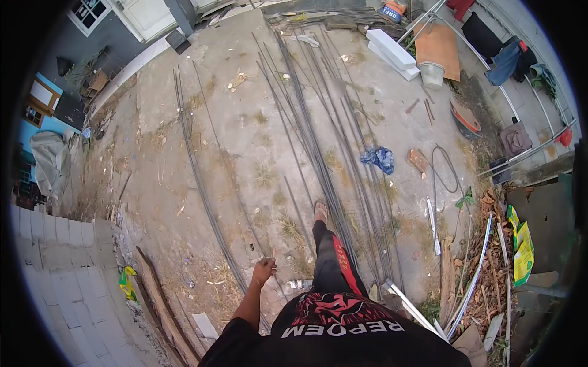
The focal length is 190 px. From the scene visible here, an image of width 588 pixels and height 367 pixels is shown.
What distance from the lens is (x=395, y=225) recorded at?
126.8 centimetres

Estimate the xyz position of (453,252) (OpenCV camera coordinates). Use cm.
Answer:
(142.7, 61.6, 121.6)

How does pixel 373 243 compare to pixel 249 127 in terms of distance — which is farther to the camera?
pixel 249 127

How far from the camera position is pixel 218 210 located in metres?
1.38

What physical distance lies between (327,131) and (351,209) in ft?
2.02

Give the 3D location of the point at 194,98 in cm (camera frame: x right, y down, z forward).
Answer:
(-103.5, -87.2, 150.9)

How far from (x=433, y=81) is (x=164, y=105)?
2.70m

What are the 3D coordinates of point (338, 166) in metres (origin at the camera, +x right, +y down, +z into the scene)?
(0.292, -0.147, 1.365)

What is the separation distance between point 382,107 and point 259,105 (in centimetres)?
104.0

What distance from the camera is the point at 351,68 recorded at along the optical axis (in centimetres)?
141.9

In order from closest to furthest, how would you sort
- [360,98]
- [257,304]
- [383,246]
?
[257,304] < [383,246] < [360,98]

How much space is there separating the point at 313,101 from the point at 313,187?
0.71 meters

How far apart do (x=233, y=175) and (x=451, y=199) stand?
185.0 cm

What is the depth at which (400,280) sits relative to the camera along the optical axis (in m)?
1.20

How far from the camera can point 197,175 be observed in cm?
143.1

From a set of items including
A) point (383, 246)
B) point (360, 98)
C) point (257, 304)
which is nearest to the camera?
point (257, 304)

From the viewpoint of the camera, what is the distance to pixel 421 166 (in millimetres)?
1258

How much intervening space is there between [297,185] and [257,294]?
928mm

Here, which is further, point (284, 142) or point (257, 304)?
point (284, 142)

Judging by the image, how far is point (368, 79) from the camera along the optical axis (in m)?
1.41

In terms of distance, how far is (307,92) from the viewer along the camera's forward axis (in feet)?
4.74

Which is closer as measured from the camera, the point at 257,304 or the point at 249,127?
the point at 257,304

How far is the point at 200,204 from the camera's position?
4.617 ft
